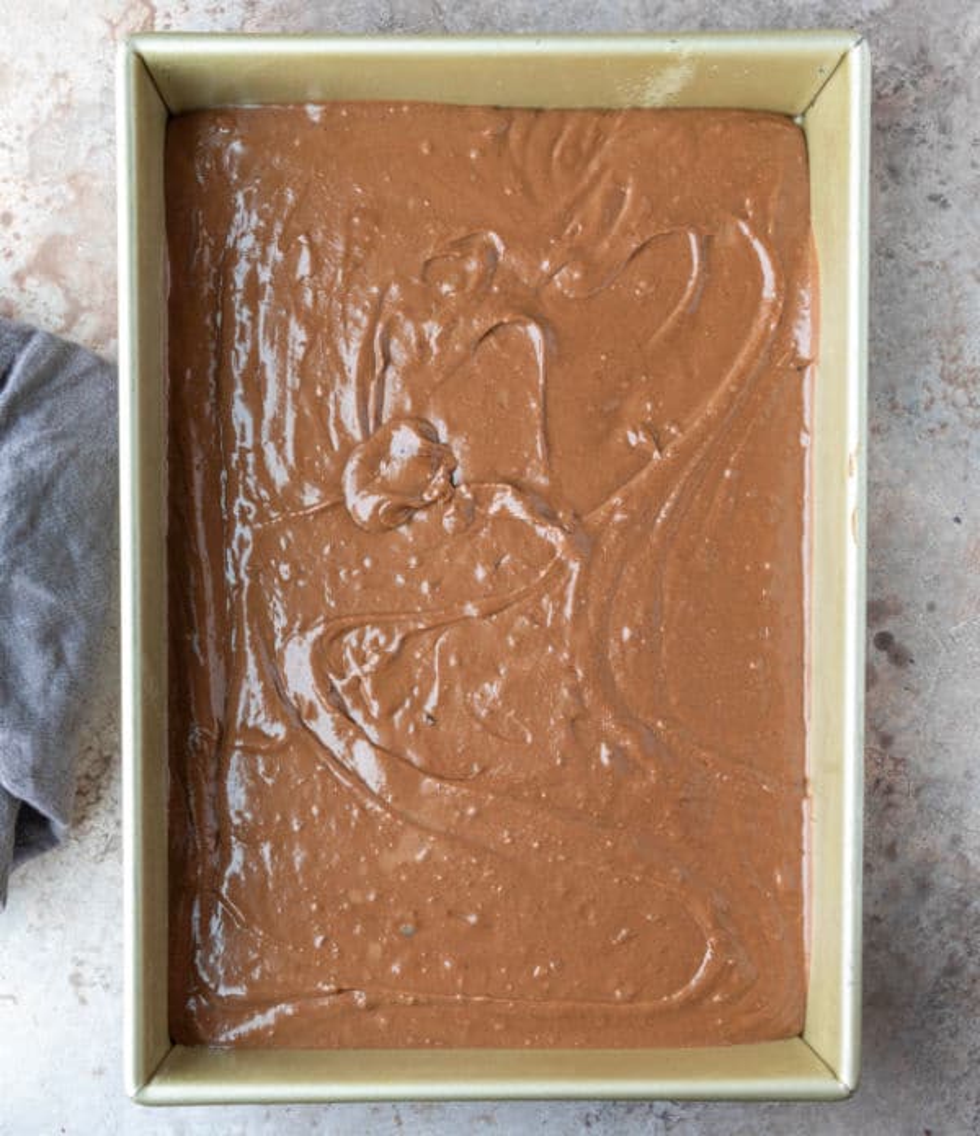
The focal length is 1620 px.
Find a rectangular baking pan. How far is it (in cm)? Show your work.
Location: (837, 529)
Edges: (502, 1092), (518, 39)
Apparent size = sqrt((518 - 502)^2 + (1092 - 39)^2) = 1053 px
True size: about 34.0 cm
Depth = focal length * true size / apparent size = 1620 * 34.0 / 1053 = 52.3 cm
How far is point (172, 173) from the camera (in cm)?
53.6
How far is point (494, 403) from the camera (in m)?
0.538
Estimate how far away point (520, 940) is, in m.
0.539
